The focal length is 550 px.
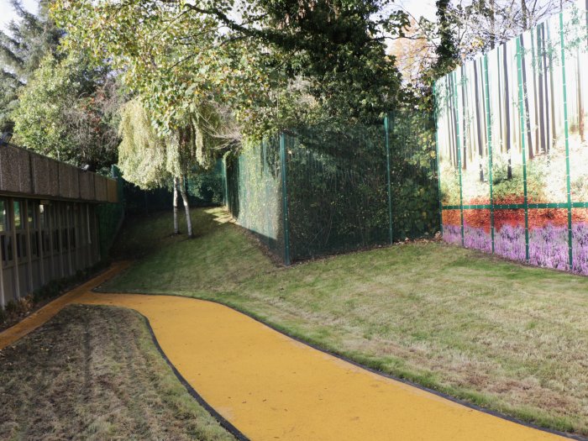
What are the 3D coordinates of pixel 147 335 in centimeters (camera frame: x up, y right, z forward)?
(-155, -198, 738)

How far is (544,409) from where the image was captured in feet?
13.1

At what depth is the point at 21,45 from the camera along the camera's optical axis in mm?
40688

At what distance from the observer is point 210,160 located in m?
19.6

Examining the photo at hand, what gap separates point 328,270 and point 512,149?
4100 mm

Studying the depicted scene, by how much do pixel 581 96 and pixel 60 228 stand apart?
12500 mm

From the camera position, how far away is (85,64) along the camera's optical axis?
99.3 feet

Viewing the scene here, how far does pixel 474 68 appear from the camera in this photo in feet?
34.5

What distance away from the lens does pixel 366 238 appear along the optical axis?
41.2 ft

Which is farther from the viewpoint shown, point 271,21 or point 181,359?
point 271,21

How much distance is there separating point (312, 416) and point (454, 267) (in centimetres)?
589

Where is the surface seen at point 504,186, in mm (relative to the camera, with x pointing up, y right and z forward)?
(594, 3718, 9656)

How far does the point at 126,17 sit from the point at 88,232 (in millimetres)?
7592

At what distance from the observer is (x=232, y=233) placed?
18.9m

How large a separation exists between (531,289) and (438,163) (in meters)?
5.48

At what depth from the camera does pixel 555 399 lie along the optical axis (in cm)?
416

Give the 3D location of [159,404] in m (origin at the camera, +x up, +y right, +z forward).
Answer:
(-1.51, -1.11, 4.50)

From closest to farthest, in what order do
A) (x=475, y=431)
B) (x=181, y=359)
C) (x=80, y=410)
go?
1. (x=475, y=431)
2. (x=80, y=410)
3. (x=181, y=359)

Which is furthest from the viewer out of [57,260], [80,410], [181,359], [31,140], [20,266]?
[31,140]

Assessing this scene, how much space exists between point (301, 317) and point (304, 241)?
174 inches

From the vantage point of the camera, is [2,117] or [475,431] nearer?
[475,431]

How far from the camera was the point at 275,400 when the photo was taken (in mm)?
4586

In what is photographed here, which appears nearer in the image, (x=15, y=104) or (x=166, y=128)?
(x=166, y=128)
